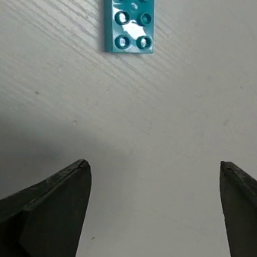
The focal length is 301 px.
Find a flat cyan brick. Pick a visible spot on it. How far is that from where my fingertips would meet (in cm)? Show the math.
Where the fingertips would meet: pixel (154, 167), depth ≈ 14.9 cm
Flat cyan brick: pixel (130, 3), depth ≈ 20.4 cm
Ahead = object depth - fingertip depth = 20.4 - 14.9 = 5.5 cm
Right of the fingertips ≈ -1.8 cm
Down from the fingertips ≈ -10.6 cm
Total distance = √(ahead² + right² + down²) = √(5.5² + (-1.8)² + (-10.6)²) = 12.1 cm
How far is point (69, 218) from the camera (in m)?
0.12
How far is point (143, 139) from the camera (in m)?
0.26
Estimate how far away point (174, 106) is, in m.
0.26
